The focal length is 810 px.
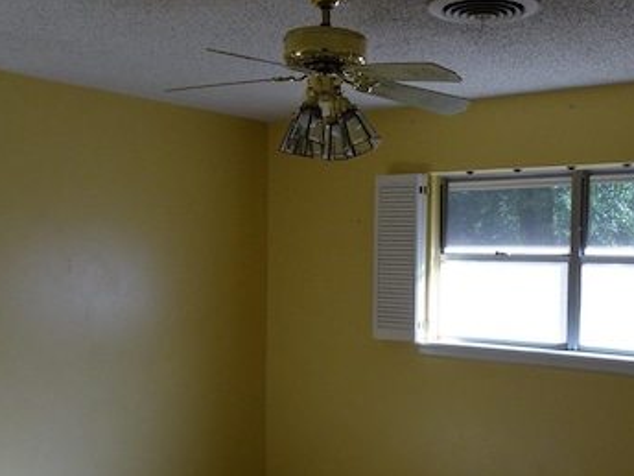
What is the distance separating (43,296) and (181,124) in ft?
3.97

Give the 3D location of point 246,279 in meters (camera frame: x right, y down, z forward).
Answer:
(-0.42, 0.25, 4.89)

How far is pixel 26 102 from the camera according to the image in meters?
3.85

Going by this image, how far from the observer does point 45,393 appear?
391 cm

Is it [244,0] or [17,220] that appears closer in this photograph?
[244,0]

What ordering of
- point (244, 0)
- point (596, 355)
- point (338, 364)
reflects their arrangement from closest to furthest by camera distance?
point (244, 0)
point (596, 355)
point (338, 364)

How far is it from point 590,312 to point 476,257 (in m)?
0.68

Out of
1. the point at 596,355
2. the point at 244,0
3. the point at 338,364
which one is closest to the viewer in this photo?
the point at 244,0

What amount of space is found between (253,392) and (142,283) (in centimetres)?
106

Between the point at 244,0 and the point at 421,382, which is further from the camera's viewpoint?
the point at 421,382

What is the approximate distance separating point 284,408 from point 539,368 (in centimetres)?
172

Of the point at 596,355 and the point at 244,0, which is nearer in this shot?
the point at 244,0

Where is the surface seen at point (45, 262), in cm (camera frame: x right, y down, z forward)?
(-128, 12, 392)

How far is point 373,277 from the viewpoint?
4472 millimetres

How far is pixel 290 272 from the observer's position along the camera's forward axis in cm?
490

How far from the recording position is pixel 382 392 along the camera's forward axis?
4438 millimetres

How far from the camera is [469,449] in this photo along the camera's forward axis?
408 centimetres

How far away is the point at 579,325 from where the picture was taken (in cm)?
385

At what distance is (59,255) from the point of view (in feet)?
13.0

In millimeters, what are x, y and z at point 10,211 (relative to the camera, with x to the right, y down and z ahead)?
(-1382, -115, 3789)

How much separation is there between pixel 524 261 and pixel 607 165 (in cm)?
64

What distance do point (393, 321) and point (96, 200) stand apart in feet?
5.39

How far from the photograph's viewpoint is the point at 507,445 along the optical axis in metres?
3.94
